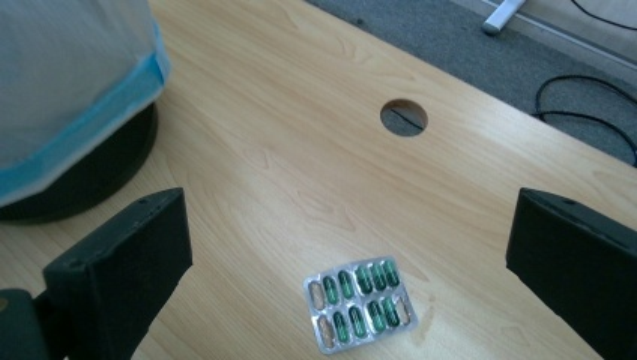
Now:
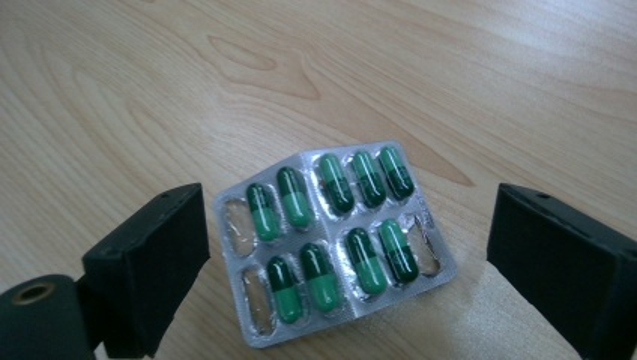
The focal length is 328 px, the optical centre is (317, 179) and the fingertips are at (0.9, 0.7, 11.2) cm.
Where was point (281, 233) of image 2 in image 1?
[339, 300]
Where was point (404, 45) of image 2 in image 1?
[397, 202]
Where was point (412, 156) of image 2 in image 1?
[400, 264]
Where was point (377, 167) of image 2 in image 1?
[383, 271]
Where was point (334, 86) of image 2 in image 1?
[361, 224]
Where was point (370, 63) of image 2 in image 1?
[380, 212]
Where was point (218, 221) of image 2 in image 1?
[307, 292]
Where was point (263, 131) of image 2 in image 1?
[327, 246]
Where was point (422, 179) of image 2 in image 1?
[404, 277]
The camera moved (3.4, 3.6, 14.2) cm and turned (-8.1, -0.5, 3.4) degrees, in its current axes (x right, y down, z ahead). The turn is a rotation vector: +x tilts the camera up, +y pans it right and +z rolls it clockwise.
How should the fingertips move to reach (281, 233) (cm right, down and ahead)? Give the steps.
In image 1: (339, 300)
Lens distortion: small
With the camera's turn undone = (339, 300) rotated by (8.1, 0.5, -3.4) degrees = (346, 248)
Disparity in x = 346 - 281 = 65 px
Pixels from centre = 346 - 317 = 29 px
Depth = (focal length * move right - pixels from centre * move ahead) / disparity = (328 * 3.4 - 29 * 14.2) / 65 = (1115.2 - 411.8) / 65 = 703.4 / 65 = 10.8 cm
Right of the camera = (x - centre x) * depth / focal length = (281 - 317) * 10.8 / 328 = -1.2 cm
Down from the camera = (y - centre y) * depth / focal length = (233 - 179) * 10.8 / 328 = 1.8 cm
From the fingertips = (right, down, depth) - fingertips = (-1.2, 1.8, 10.8) - (0.9, 0.7, 11.2) = (-2.1, 1.1, -0.4) cm
Would the fingertips close on that exact spot? maybe
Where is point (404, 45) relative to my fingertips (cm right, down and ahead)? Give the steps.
In image 1: (397, 202)
Lens distortion: small
With the camera's turn undone = (397, 202) rotated by (8.1, 0.5, -3.4) degrees = (400, 151)
Disparity in y = 151 - 45 = 106 px
Pixels from centre = 151 - 179 = -28 px
Depth = (focal length * move down - pixels from centre * move ahead) / disparity = (328 * 3.6 - (-28) * 14.2) / 106 = (1180.8 - (-397.6)) / 106 = 1578.4 / 106 = 14.9 cm
Right of the camera = (x - centre x) * depth / focal length = (404 - 317) * 14.9 / 328 = 4.0 cm
Down from the camera = (y - centre y) * depth / focal length = (45 - 179) * 14.9 / 328 = -6.1 cm
From the fingertips = (right, down, depth) - fingertips = (4.0, -6.1, 14.9) - (0.9, 0.7, 11.2) = (3.1, -6.8, 3.7) cm
Would the fingertips close on that exact spot? no
